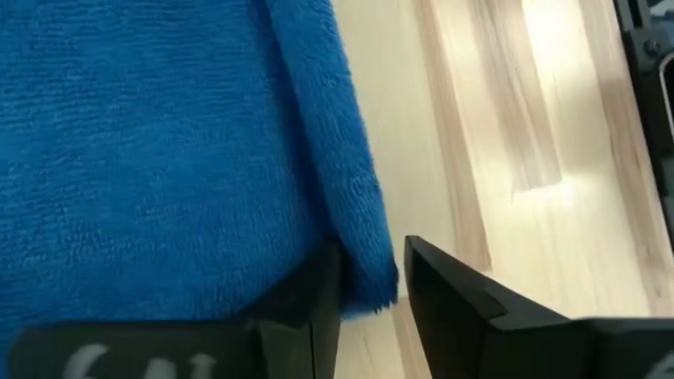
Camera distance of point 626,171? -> Roughly 150 millimetres.
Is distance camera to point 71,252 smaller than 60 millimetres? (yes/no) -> No.
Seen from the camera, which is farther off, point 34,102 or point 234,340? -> Point 34,102.
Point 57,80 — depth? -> Roughly 90 millimetres.
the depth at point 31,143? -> Roughly 87 millimetres.
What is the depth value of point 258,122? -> Roughly 104 millimetres.
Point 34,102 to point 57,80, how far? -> Roughly 8 millimetres.
